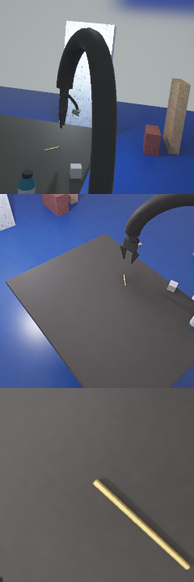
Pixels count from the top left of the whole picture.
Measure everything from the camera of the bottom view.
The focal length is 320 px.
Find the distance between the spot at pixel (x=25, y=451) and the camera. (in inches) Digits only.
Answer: 7.0
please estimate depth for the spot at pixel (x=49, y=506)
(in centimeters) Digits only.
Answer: 19.0
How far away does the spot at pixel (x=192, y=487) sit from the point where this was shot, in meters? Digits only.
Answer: 0.185
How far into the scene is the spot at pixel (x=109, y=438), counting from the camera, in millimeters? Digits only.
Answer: 175
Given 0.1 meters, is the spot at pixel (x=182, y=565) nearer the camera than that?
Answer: No
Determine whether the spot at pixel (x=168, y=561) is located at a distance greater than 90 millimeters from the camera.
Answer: Yes
